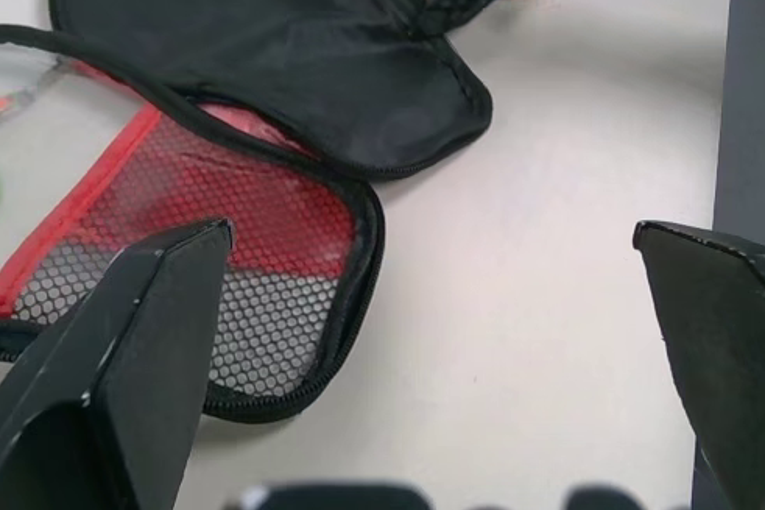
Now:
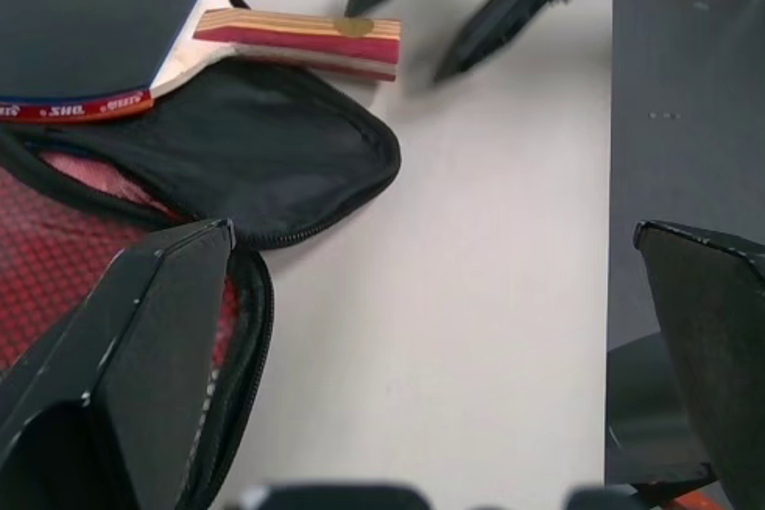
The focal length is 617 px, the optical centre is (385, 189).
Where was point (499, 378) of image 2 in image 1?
[582, 331]
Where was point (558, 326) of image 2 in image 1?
[643, 292]
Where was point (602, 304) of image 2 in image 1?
hidden
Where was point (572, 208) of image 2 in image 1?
[665, 187]
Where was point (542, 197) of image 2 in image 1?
[635, 175]
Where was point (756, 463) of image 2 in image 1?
on the gripper
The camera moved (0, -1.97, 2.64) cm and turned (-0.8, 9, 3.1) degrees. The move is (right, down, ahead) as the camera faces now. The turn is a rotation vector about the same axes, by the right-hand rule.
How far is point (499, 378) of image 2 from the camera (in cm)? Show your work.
Same point in image 1: (582, 331)
Lens distortion: small
Corrected for the turn = (582, 331) rotated by (0.8, -9, -3.1) degrees = (486, 309)
Parallax in y = 309 - 378 = -69 px
Pixels from centre = 309 - 189 = 120 px
Depth = (focal length * move down - pixels from centre * move ahead) / parallax = (617 * (-1.97) - 120 * 2.64) / (-69) = (-1215.49 - 316.8) / (-69) = -1532.29 / (-69) = 22.2 cm
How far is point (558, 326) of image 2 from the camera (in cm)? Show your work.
Same point in image 1: (643, 292)
Lens distortion: small
Corrected for the turn = (643, 292) rotated by (0.8, -9, -3.1) degrees = (540, 267)
Parallax in y = 267 - 326 = -59 px
Pixels from centre = 267 - 189 = 78 px
Depth = (focal length * move down - pixels from centre * move ahead) / parallax = (617 * (-1.97) - 78 * 2.64) / (-59) = (-1215.49 - 205.92) / (-59) = -1421.41 / (-59) = 24.1 cm
